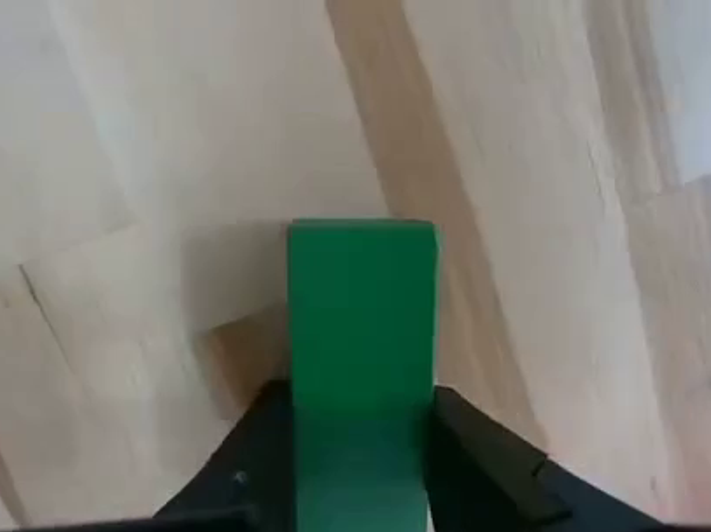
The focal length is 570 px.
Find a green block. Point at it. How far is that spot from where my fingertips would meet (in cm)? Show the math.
Where the fingertips would meet: at (387, 412), depth ≈ 10.9 cm
Green block: at (361, 261), depth ≈ 8.8 cm
Ahead = object depth - fingertip depth = 8.8 - 10.9 = -2.1 cm
Right of the fingertips ≈ -0.6 cm
Down from the fingertips ≈ -2.7 cm
Straight-line distance = sqrt(ahead^2 + right^2 + down^2) = sqrt((-2.1)^2 + (-0.6)^2 + (-2.7)^2) = 3.5 cm
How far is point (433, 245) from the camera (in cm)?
8.8
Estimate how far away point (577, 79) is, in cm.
9.4
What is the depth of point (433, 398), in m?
0.096
